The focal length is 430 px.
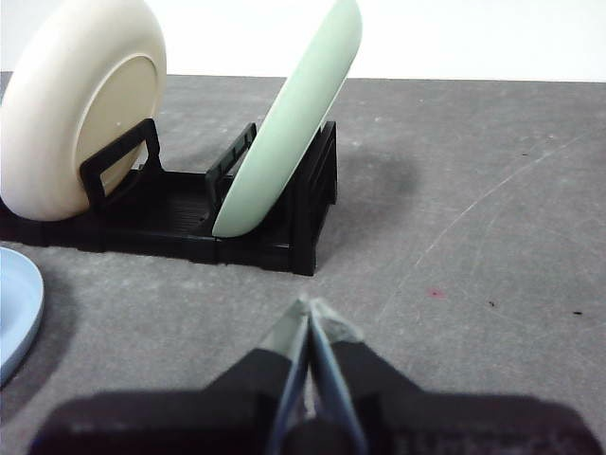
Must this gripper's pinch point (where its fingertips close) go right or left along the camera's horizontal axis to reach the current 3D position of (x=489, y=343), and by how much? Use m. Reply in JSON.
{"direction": "right", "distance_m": 0.111}

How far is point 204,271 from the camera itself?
33.6 cm

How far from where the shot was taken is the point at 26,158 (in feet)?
0.907

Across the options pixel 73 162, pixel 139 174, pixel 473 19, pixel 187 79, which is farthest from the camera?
pixel 187 79

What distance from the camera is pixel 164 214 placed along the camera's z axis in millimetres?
403

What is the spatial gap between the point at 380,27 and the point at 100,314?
2.011ft

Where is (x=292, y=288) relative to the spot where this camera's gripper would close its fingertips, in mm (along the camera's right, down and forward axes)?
(-14, 20, 182)

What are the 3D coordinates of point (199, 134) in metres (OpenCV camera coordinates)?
(-0.150, -0.124, 0.576)

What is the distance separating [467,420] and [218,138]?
544mm

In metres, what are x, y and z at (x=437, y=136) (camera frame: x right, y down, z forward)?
(0.158, -0.112, 0.530)

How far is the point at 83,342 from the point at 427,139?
42.0 centimetres

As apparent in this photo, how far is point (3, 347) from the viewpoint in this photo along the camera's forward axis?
269 millimetres

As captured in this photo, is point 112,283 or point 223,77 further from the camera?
point 223,77

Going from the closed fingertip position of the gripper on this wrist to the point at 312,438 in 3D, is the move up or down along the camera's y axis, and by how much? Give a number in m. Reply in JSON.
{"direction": "down", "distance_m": 0.054}

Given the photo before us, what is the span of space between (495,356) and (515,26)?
0.589 m

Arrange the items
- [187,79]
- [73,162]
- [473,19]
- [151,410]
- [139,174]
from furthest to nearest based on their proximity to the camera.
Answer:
[187,79] → [473,19] → [139,174] → [73,162] → [151,410]

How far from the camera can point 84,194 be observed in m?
0.344

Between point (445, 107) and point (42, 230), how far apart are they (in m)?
0.515

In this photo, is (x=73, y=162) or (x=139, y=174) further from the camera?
(x=139, y=174)

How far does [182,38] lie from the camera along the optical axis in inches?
30.78

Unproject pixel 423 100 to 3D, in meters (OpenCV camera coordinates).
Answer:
(0.168, -0.186, 0.636)

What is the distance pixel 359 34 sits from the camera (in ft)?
0.904

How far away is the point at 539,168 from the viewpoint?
0.447 meters

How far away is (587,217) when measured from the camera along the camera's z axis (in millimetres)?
369

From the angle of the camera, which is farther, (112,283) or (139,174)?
(139,174)

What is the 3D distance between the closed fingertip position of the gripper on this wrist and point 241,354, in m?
0.151

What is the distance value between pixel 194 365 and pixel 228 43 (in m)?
0.658
